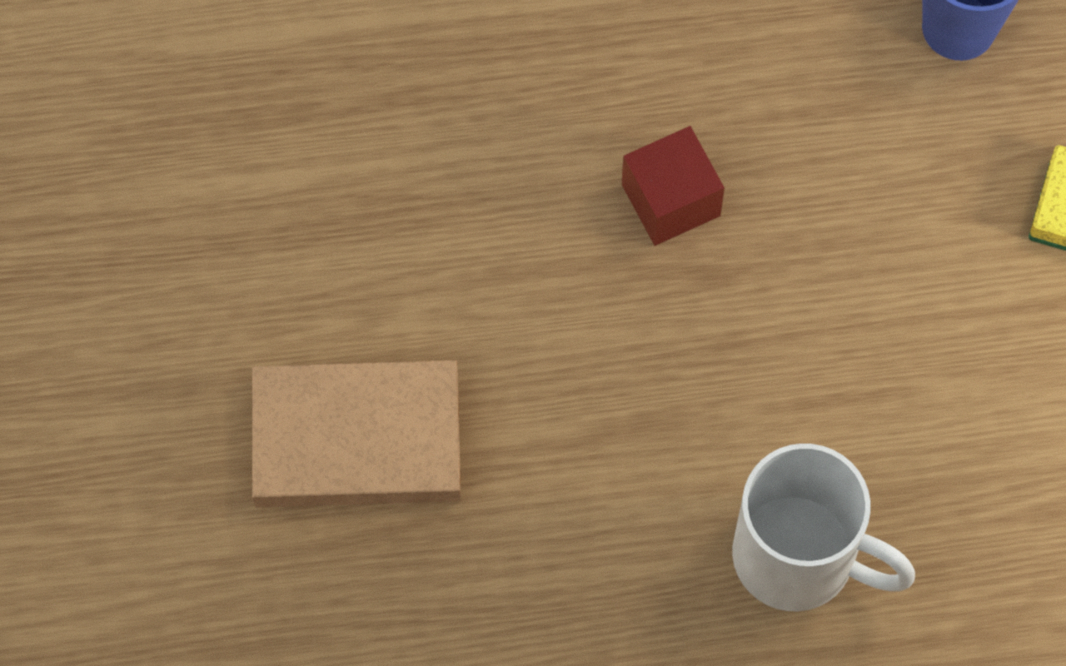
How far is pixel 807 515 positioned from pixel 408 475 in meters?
0.244

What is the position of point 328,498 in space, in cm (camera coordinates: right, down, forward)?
(-12.4, 10.0, 185.4)

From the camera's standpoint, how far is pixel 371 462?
72.98 inches

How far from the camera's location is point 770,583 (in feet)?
5.912

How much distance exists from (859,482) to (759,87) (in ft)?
1.034

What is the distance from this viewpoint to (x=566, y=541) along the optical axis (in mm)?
1860

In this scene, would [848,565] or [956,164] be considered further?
[956,164]

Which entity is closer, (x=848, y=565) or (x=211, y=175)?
(x=848, y=565)

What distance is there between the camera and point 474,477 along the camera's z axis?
6.151 feet

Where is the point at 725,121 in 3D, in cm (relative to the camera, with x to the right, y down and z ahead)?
(12.3, -13.5, 195.6)

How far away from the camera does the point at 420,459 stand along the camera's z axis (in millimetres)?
1854

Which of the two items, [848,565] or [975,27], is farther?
[975,27]

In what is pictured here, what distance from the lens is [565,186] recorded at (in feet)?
6.367

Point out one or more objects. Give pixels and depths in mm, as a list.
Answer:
- box (356, 434): 1860 mm

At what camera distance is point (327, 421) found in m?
1.863

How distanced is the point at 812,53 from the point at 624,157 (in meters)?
0.161

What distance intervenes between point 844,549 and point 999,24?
377 mm

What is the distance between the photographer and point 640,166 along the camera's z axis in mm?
1894
